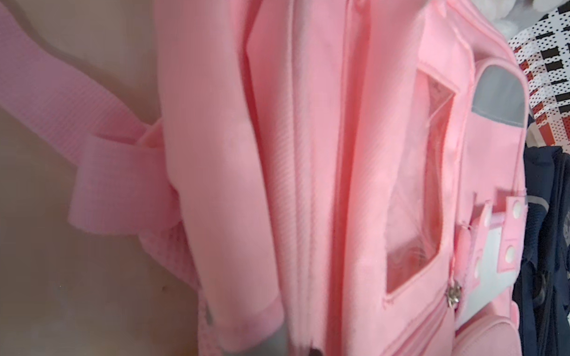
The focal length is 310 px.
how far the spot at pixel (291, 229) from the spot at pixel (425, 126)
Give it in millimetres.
That's roughly 120 mm.
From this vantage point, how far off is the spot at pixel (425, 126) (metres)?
Approximately 0.164 m.
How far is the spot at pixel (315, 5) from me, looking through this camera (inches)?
It's about 3.7 in away.
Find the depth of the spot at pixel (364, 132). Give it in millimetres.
The camera is 103 mm from the spot at pixel (364, 132).
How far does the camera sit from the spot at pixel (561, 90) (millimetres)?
568 mm from the camera.
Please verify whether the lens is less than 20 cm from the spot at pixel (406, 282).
Yep
